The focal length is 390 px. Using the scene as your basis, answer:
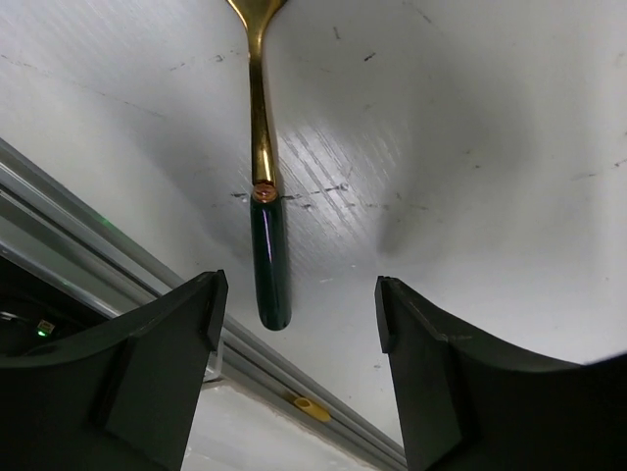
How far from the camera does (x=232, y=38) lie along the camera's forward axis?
9.7 cm

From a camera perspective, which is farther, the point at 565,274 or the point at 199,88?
the point at 565,274

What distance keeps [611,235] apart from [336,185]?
0.338ft

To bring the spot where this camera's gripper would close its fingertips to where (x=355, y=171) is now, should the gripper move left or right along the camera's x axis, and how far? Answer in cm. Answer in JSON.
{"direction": "right", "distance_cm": 2.0}

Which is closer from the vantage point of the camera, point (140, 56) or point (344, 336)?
point (140, 56)

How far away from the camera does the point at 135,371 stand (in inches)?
3.25

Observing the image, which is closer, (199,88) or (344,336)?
(199,88)

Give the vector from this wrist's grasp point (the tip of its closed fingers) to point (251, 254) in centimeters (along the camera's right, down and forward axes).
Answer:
(-2.0, -1.0, 0.9)

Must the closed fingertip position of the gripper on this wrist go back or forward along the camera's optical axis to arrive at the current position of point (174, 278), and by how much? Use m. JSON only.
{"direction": "forward", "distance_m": 0.027}

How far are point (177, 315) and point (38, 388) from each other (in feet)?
0.173

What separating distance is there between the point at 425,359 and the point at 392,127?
6.5cm

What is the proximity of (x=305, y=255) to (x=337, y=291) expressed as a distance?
2.8 centimetres

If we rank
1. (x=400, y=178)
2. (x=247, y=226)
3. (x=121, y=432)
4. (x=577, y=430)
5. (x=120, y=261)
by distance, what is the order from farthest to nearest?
1. (x=120, y=261)
2. (x=247, y=226)
3. (x=400, y=178)
4. (x=121, y=432)
5. (x=577, y=430)

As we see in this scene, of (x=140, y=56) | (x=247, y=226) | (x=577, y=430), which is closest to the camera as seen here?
(x=577, y=430)

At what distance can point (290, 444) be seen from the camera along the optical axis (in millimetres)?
335

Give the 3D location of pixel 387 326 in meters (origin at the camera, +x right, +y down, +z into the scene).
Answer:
(0.026, 0.030, 0.134)

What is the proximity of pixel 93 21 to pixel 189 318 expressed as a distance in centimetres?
8.4

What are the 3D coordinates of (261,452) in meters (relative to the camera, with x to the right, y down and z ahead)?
(-0.050, 0.204, 0.365)

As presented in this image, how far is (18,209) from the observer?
0.541 ft

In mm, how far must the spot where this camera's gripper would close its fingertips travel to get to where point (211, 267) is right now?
42

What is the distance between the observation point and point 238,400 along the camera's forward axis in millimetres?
262

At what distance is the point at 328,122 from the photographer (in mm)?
113

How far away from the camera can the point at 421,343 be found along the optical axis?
0.092m

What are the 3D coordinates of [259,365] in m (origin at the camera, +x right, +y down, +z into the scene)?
(-0.035, 0.081, 0.245)

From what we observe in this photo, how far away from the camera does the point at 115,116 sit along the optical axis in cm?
11.5

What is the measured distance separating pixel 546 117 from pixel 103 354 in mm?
124

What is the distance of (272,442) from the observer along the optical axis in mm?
333
